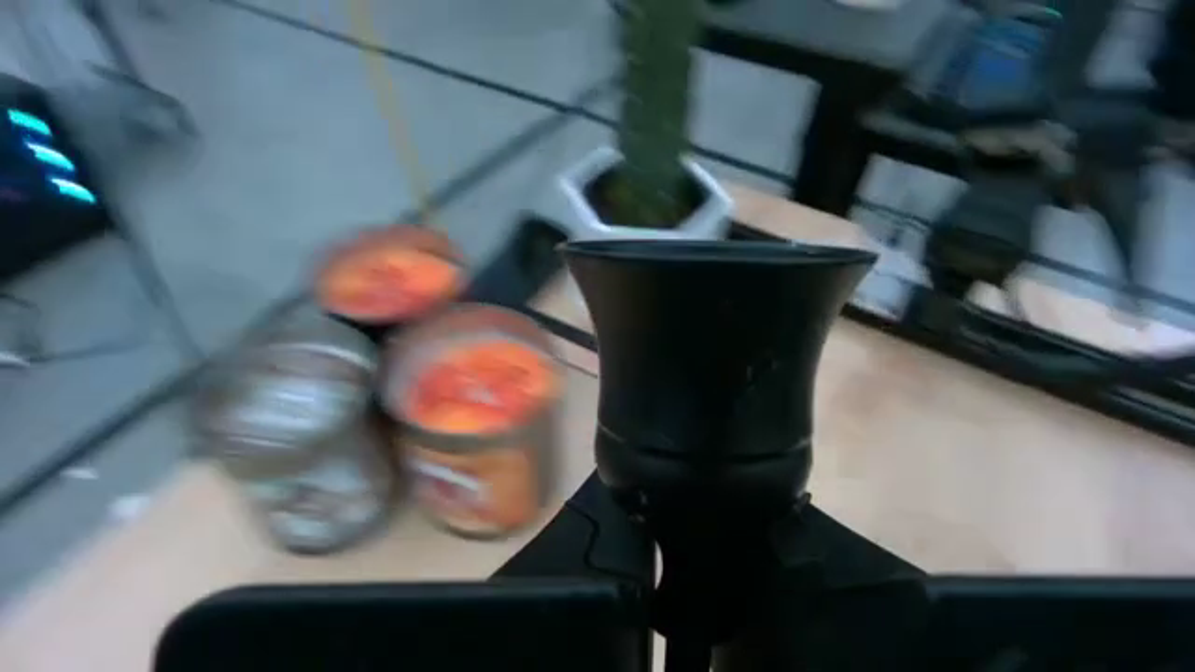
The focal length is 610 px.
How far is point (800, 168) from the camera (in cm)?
94.0
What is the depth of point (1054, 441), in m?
0.54
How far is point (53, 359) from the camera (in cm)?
164.4
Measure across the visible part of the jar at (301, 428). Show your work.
Real size ≈ 10.1 cm
Endpoints: (259, 342), (356, 537)
Apparent size = √((356 − 259)² + (537 − 342)²) = 218 px
